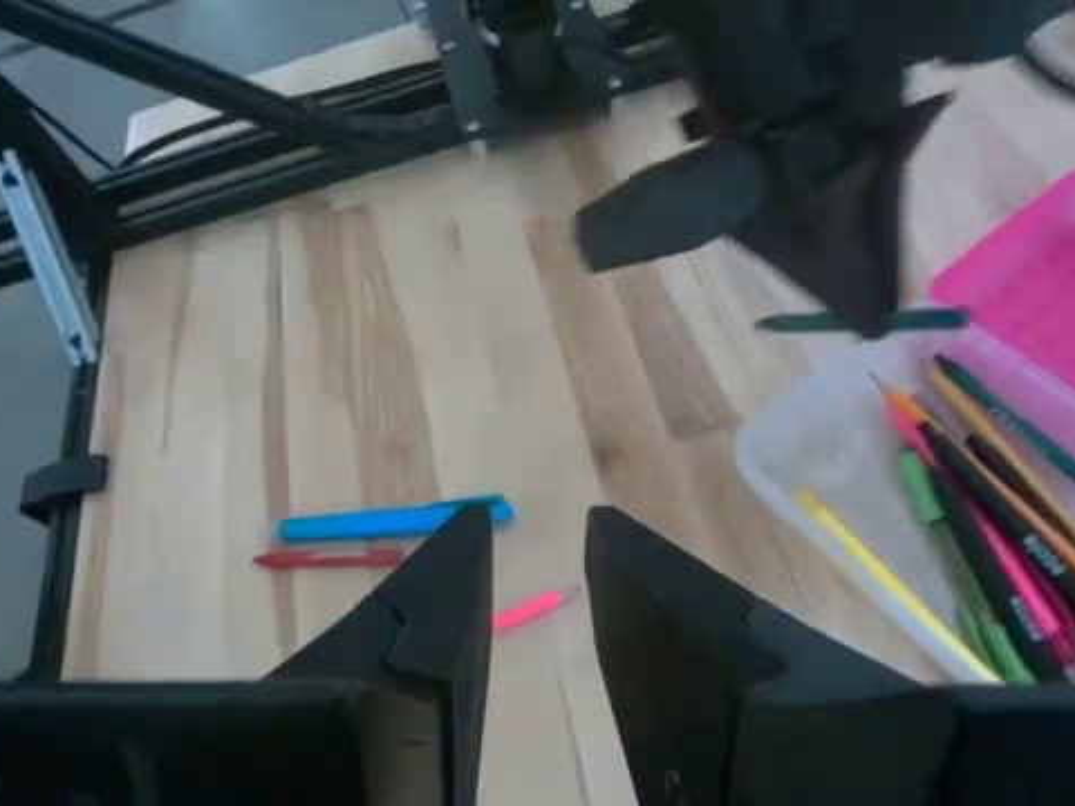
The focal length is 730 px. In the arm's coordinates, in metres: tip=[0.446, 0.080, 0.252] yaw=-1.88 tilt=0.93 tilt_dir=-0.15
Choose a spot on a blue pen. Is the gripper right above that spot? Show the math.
Blue pen: pixel (395, 522)
Going straight down, the gripper lands at: (614, 748)
Gap right in the image ≈ -0.107 m
Gap up in the image ≈ 0.115 m
Image right, in the arm's axes = (cos(yaw), sin(yaw)) = (cos(-1.88), sin(-1.88)) = (-0.304, -0.953)
Image up, in the arm's axes = (-sin(yaw), cos(yaw)) = (0.953, -0.304)
Move = gap right × image right + gap up × image up = -0.107 × (-0.304, -0.953) + 0.115 × (0.953, -0.304) = (0.142, 0.067) m
Target = tip + move = (0.446, 0.080) + (0.142, 0.067) = (0.588, 0.147) m
Distance to move = √(0.142² + 0.067²) = 0.157 m
Lined up (within 0.02 m)? 0.157 ≥ 0.02, so no
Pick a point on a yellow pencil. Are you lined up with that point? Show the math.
Yellow pencil: pixel (809, 502)
Going straight down, the gripper lands at: (614, 748)
Gap right in the image ≈ 0.105 m
Gap up in the image ≈ 0.108 m
Image right, in the arm's axes = (cos(yaw), sin(yaw)) = (cos(-1.88), sin(-1.88)) = (-0.304, -0.953)
Image up, in the arm's axes = (-sin(yaw), cos(yaw)) = (0.953, -0.304)
Move = gap right × image right + gap up × image up = 0.105 × (-0.304, -0.953) + 0.108 × (0.953, -0.304) = (0.071, -0.133) m
Target = tip + move = (0.446, 0.080) + (0.071, -0.133) = (0.517, -0.053) m
Distance to move = √(0.071² + (-0.133)²) = 0.151 m
Lined up (within 0.02 m)? 0.151 ≥ 0.02, so no
